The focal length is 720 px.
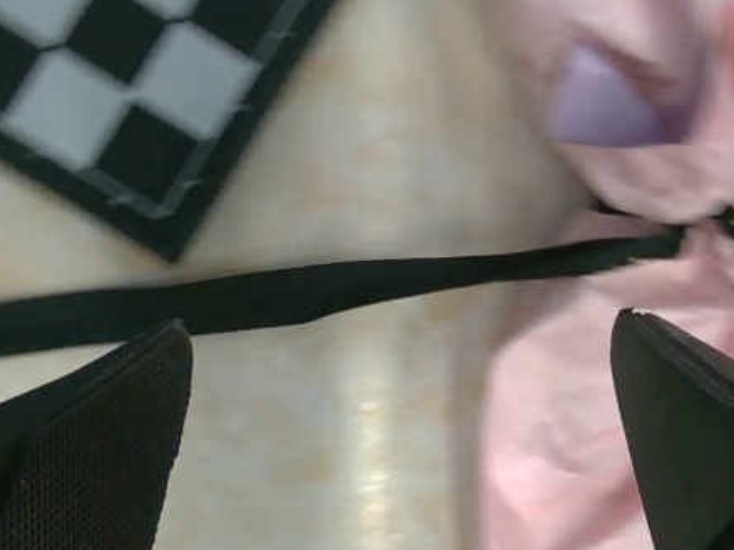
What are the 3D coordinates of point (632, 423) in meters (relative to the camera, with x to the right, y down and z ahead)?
(0.051, 0.028, 0.136)

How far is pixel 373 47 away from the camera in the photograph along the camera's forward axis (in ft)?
1.036

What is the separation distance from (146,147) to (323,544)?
186mm

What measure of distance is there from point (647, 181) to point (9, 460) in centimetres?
21.5

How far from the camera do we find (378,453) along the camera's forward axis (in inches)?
12.79

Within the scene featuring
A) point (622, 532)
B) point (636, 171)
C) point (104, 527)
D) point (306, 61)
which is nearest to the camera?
point (104, 527)

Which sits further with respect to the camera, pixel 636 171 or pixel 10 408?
pixel 636 171

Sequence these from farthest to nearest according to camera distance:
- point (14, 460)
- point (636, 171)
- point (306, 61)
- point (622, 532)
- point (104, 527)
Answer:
point (306, 61) → point (622, 532) → point (636, 171) → point (104, 527) → point (14, 460)

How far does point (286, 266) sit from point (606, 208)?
136mm

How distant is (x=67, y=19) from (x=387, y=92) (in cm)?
13.2

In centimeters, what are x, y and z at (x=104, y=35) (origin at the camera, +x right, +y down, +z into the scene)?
(-10.4, -9.5, 28.8)

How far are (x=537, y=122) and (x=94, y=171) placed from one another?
190 mm

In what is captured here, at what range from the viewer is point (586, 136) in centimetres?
25.4

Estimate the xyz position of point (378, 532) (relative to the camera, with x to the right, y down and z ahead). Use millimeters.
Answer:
(6, 114, 327)

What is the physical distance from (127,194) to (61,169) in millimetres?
27

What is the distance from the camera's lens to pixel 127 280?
12.38 inches

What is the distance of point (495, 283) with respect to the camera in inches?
12.76

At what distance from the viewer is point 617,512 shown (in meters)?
0.284

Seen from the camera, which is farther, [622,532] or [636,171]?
[622,532]

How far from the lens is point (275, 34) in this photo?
29.2 centimetres

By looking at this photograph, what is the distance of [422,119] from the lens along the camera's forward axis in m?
0.319

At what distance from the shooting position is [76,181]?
0.954 feet
